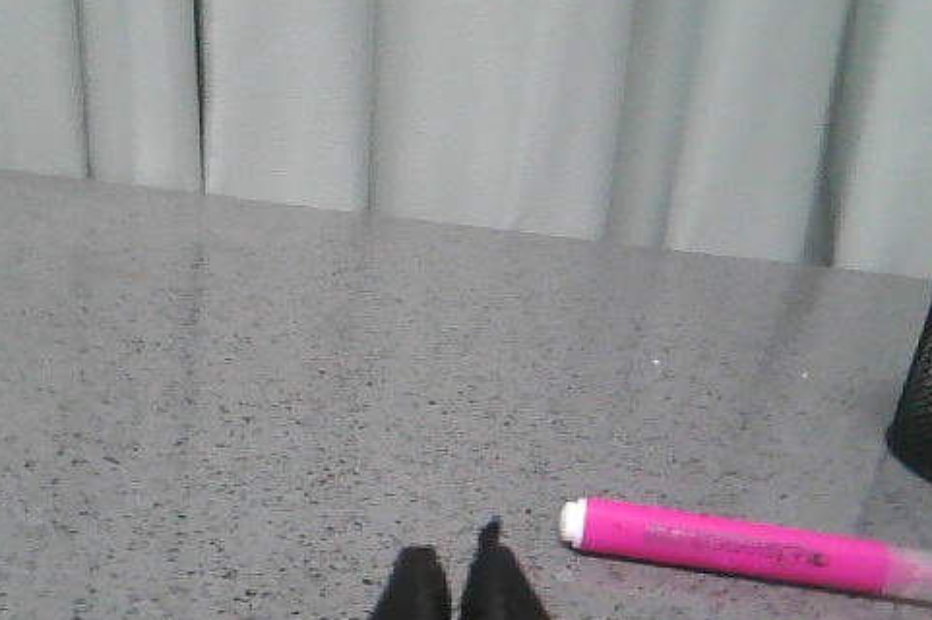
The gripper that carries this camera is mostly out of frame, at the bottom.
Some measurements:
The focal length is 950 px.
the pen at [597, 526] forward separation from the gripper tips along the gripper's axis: 15cm
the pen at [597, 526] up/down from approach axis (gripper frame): down by 8cm
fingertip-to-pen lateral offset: right by 4cm
